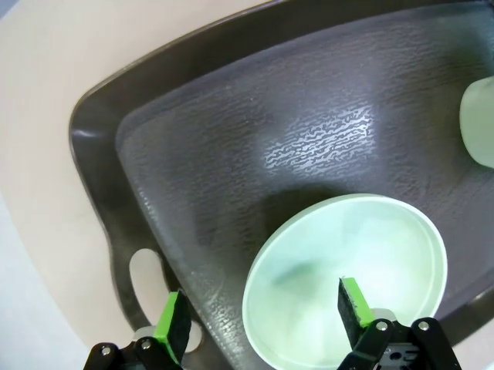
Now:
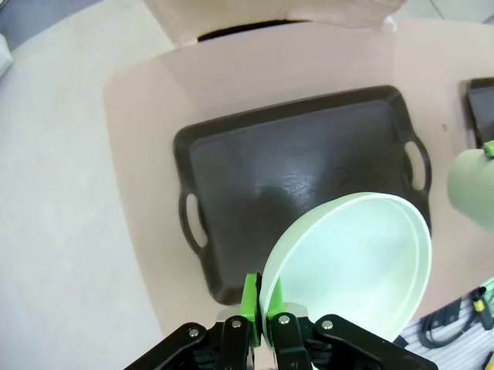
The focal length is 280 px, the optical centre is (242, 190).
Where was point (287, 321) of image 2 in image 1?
on the gripper
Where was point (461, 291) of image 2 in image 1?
out of view
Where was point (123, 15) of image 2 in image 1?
out of view
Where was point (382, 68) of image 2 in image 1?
out of view
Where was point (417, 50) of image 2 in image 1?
out of view
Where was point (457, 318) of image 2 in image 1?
out of view
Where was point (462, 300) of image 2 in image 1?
out of view
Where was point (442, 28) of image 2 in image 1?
out of view
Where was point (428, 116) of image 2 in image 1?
out of view
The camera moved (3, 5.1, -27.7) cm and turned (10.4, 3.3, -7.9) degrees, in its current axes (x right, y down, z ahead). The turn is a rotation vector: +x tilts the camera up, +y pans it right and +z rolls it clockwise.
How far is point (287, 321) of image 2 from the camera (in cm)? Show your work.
Match in image 1: it moves with the camera, so can't triangulate
Estimated depth ~ 10.1 cm
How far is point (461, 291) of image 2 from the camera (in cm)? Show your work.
Match in image 1: out of view, so can't triangulate
Estimated depth ~ 51.1 cm
